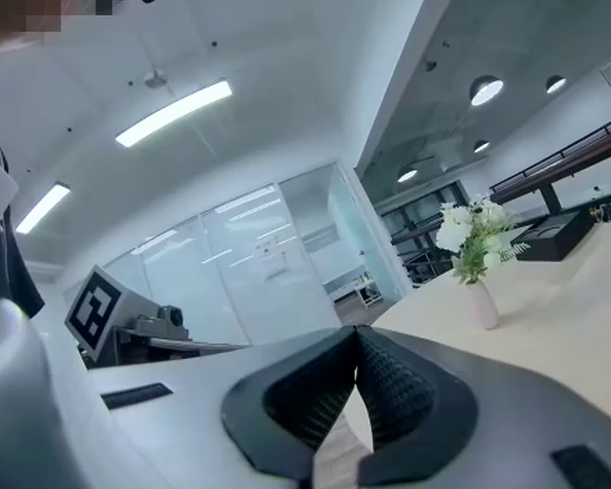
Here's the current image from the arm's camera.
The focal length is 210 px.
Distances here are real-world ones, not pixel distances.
Straight-line distance, point (252, 280) to point (171, 194): 6 ft.
In this image, the depth of point (306, 315) is roughly 8 ft.
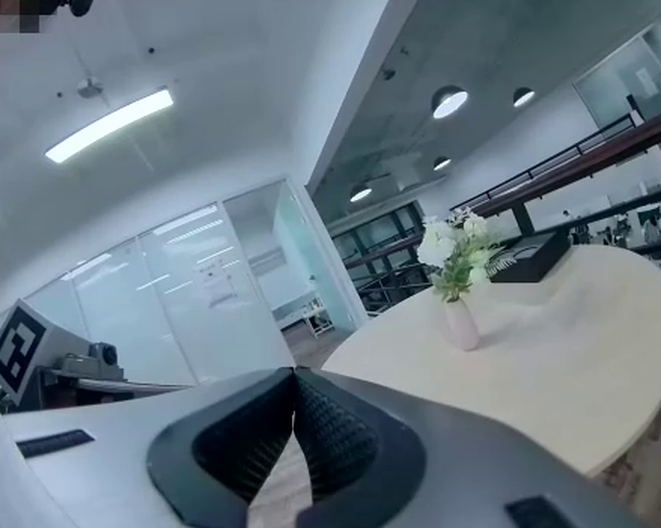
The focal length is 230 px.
Straight-line distance, point (124, 363) to point (201, 190): 7 ft.
In this image, the depth of point (201, 190) is roughly 8 ft.
